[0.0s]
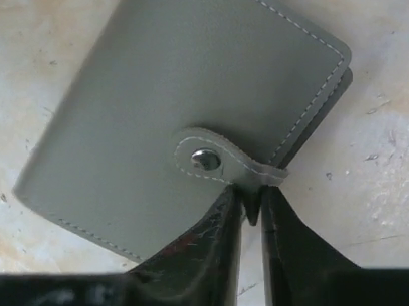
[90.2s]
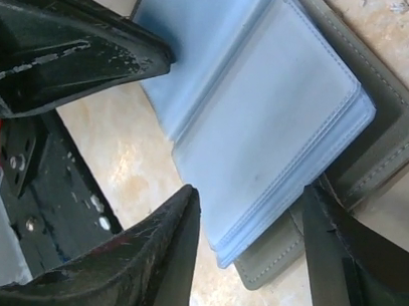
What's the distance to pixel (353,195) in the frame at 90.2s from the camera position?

14.9 cm

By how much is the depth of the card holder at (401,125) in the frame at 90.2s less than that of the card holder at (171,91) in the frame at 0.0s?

3.1 cm

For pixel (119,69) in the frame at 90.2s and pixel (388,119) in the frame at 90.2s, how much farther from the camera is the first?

7.1 cm

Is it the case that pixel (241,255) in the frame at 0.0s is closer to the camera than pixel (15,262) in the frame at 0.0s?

yep

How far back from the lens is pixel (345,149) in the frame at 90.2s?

15.0 cm

